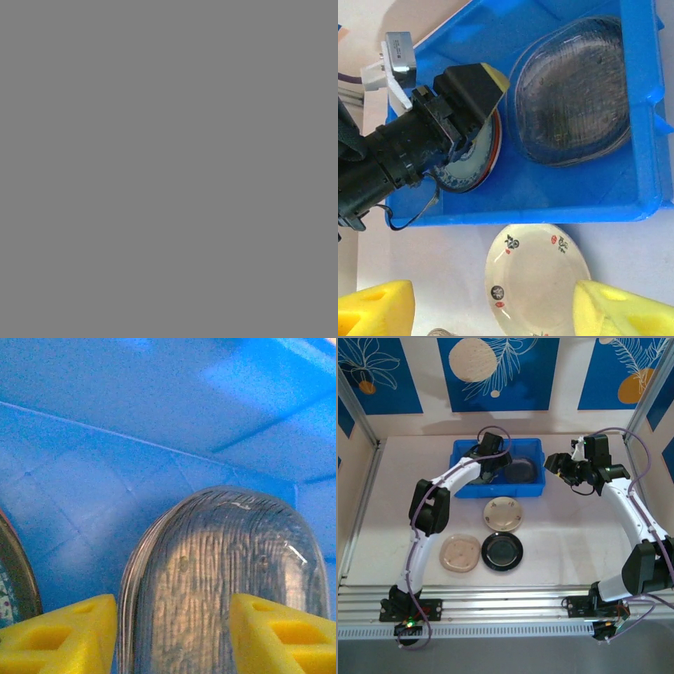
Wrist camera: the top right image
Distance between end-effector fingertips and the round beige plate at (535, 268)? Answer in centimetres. 27 centimetres
